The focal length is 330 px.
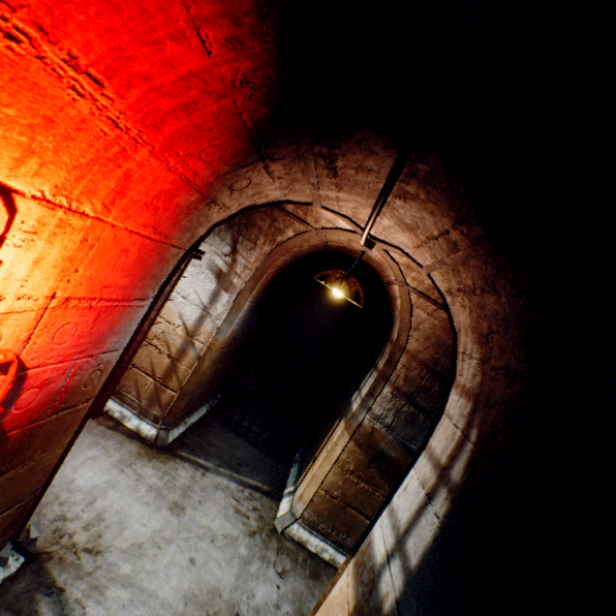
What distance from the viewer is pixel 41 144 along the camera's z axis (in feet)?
2.78

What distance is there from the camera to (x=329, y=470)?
3670mm

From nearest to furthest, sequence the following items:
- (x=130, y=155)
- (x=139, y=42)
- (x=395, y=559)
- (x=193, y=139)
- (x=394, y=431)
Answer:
(x=139, y=42), (x=130, y=155), (x=193, y=139), (x=395, y=559), (x=394, y=431)

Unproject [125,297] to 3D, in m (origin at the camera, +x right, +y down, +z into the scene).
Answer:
(-0.89, -0.05, 1.63)

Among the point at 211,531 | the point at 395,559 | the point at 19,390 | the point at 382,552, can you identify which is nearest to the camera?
the point at 19,390

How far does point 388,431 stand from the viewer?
3605mm

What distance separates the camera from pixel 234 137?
4.15 ft

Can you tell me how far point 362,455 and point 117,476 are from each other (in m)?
2.44

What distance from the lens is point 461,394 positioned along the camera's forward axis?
5.38ft

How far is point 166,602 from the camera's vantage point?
93.3 inches

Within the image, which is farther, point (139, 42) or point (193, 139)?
point (193, 139)

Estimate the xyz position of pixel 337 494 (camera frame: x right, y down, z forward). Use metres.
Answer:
(0.34, 2.07, 3.66)

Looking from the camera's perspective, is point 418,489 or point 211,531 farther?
point 211,531

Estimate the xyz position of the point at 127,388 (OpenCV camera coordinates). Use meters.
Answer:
(-2.09, 0.93, 3.86)

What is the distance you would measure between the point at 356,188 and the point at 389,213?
276mm

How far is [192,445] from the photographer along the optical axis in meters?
4.15

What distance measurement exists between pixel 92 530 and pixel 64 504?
31cm

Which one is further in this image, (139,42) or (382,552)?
(382,552)

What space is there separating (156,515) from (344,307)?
565 cm

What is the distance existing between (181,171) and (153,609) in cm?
285

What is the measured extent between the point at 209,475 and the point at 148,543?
1139 mm

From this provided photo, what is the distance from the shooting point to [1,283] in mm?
1011

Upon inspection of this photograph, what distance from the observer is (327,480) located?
3.68 meters
